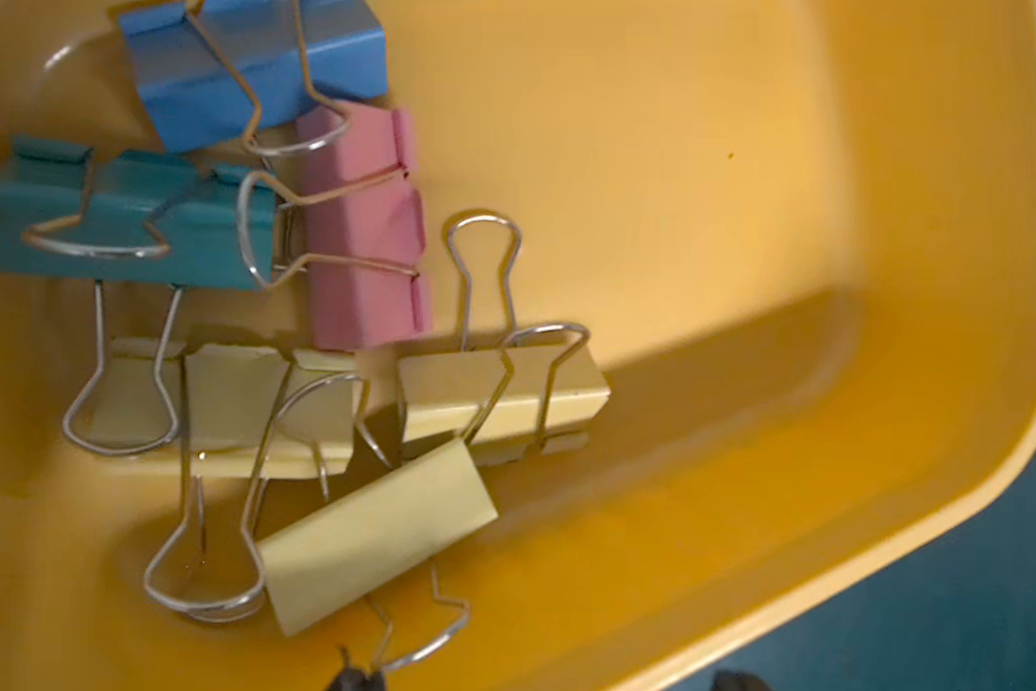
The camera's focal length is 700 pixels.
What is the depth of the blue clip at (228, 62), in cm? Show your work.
Physical span ≈ 4.9 cm
Edges: (136, 87), (379, 23)
Span in pixels = √((379 - 136)² + (87 - 23)²) = 251 px
Depth = focal length × physical span / span in pixels = 700 × 4.9 / 251 = 13.7 cm
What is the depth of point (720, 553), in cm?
15.9
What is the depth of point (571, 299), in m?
0.191
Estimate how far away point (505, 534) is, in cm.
18.3
